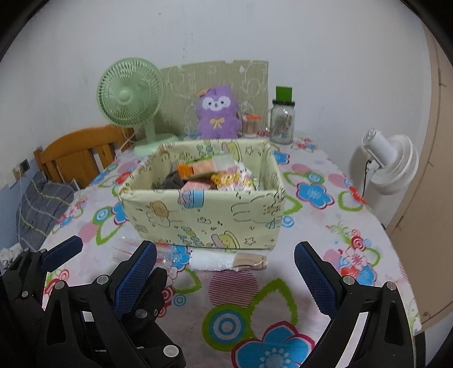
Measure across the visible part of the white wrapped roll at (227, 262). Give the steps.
Actual span ≈ 2.4 cm
Edges: (227, 270), (229, 250)
Apparent span = √((229 − 227)² + (270 − 250)²) = 20 px
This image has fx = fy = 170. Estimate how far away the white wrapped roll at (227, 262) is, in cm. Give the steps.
Distance = focal length × actual span ÷ apparent span = 170 × 2.4 ÷ 20 = 20.4 cm
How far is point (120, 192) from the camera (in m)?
0.180
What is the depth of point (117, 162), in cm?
49.8
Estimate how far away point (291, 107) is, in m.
0.447
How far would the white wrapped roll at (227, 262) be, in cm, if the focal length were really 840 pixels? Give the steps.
Distance = focal length × actual span ÷ apparent span = 840 × 2.4 ÷ 20 = 100.8 cm
